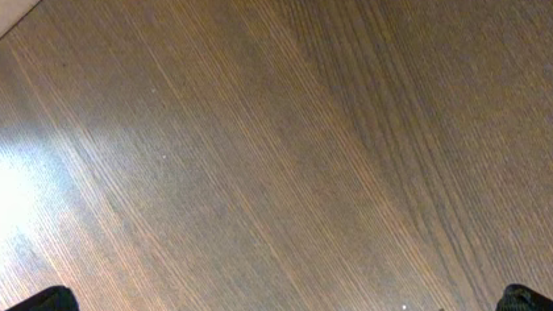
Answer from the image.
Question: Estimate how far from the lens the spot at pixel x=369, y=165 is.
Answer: 29.3 cm

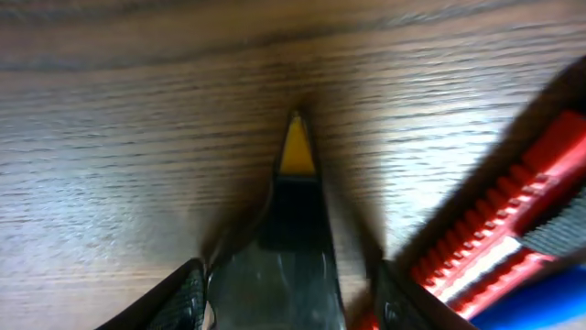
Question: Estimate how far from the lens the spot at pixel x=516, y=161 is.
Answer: 7.7 cm

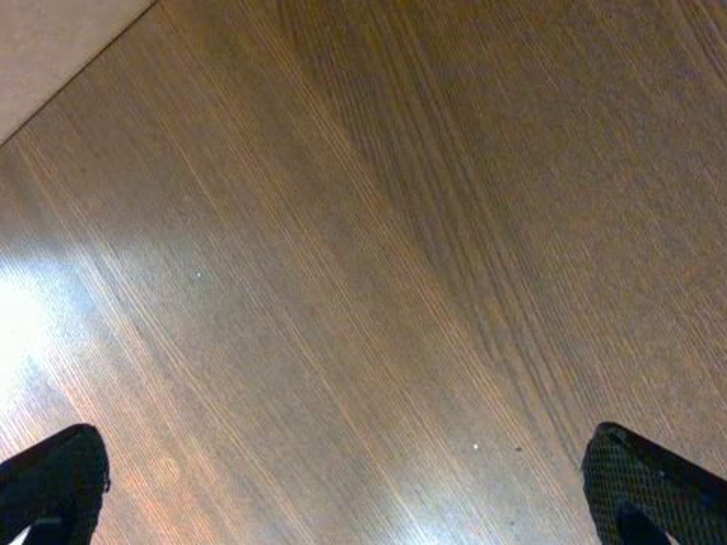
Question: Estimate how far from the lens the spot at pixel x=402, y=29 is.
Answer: 27.6 cm

